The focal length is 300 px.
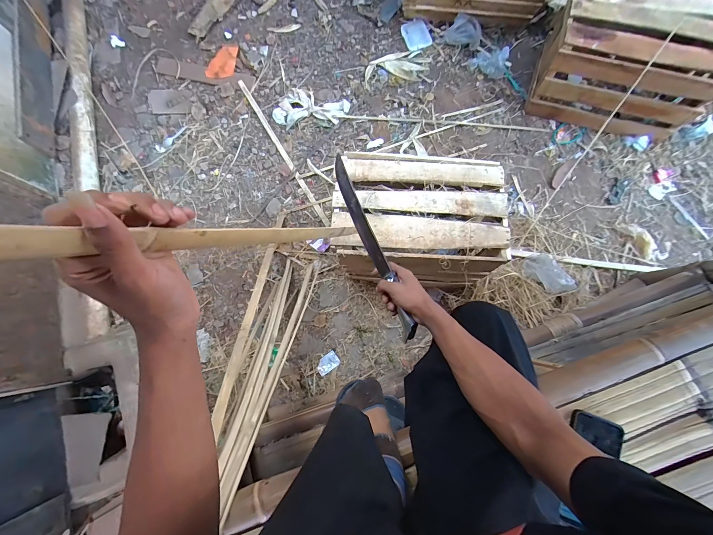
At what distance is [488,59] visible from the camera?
1.508 meters

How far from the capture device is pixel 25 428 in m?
0.973

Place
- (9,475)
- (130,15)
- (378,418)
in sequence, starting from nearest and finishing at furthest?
1. (378,418)
2. (9,475)
3. (130,15)

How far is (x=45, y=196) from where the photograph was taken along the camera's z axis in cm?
122.8

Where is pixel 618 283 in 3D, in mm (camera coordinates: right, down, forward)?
(1068, 64, 1241)

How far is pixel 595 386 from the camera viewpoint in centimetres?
54.5

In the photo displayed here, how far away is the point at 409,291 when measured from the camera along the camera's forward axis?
0.545m

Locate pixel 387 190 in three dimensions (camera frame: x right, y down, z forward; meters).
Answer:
(0.095, -0.234, 0.922)

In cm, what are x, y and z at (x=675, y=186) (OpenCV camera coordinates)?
(146.3, -37.0, 139.7)

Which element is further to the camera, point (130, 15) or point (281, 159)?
point (130, 15)

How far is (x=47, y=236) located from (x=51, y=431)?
4.429ft

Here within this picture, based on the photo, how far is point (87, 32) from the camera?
1.571m

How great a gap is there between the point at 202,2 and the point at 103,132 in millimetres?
878

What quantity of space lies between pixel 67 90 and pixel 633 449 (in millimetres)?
2328

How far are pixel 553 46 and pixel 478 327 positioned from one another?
1.499 metres

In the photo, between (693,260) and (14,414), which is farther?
(693,260)

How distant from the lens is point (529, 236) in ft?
4.304

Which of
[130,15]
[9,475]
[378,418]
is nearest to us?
[378,418]

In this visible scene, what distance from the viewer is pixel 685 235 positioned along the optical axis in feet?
4.455

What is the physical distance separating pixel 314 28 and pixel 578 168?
148.9 cm

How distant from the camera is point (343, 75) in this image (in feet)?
5.022

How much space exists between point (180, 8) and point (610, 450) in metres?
2.436

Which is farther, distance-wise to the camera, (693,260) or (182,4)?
(182,4)
